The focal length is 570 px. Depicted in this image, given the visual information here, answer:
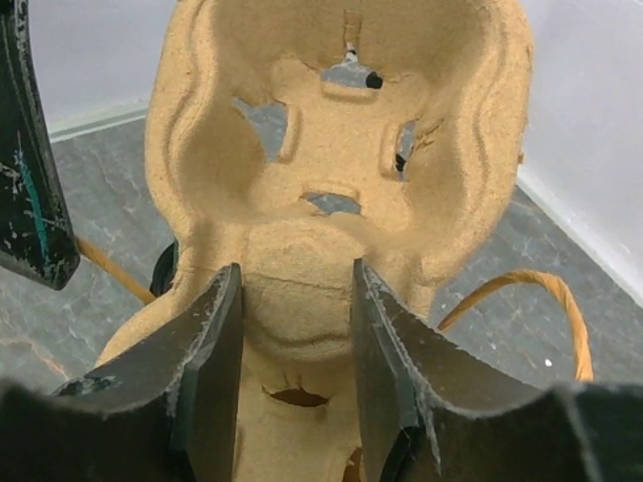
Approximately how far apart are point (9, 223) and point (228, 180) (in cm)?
6.3

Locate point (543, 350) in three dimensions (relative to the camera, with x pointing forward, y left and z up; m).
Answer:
(0.570, -0.218, -0.107)

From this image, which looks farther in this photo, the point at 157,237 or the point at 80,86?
the point at 80,86

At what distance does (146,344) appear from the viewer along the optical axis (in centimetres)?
9.3

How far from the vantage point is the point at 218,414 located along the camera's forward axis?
0.317ft

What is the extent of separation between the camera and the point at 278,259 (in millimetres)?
153

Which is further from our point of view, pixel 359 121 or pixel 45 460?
pixel 359 121

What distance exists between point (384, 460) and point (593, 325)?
584 mm

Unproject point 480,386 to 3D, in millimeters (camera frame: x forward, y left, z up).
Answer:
(75, -20, -19)

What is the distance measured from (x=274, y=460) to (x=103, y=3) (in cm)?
58.5

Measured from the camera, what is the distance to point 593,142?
0.636 metres

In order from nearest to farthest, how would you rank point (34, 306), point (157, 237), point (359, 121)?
1. point (359, 121)
2. point (34, 306)
3. point (157, 237)

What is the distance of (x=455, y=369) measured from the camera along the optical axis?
8.3cm

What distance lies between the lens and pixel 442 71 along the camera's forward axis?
0.568 ft

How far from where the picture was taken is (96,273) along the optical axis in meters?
0.523

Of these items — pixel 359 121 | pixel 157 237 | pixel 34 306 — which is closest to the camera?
pixel 359 121

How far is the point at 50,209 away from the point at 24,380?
0.350 meters

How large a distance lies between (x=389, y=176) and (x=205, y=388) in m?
0.117

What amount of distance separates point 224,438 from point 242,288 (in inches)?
2.10

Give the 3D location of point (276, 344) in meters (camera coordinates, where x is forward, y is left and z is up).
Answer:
(0.156, 0.012, -0.028)

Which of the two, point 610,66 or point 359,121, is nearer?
point 359,121

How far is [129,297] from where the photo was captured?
517mm

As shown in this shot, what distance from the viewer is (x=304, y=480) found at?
17.2 cm
